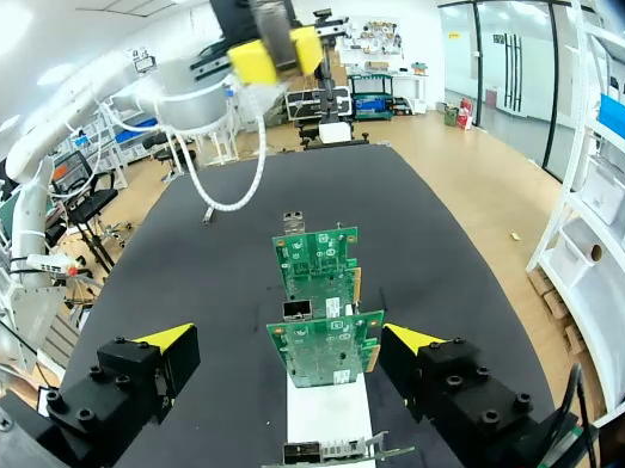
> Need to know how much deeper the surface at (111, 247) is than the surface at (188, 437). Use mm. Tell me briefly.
1599mm more distance.
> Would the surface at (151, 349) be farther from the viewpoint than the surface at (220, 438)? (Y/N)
N
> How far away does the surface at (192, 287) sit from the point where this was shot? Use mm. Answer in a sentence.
The surface at (192, 287) sits about 353mm away.
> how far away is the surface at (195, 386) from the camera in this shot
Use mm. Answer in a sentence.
I'd say 228mm.
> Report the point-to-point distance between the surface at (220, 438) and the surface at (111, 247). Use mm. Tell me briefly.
~2362mm
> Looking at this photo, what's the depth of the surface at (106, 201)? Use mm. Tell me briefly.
1450mm or so.
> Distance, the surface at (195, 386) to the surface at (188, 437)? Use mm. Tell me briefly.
Approximately 66mm.
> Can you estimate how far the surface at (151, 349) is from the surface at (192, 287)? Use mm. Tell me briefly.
Estimated: 321mm.
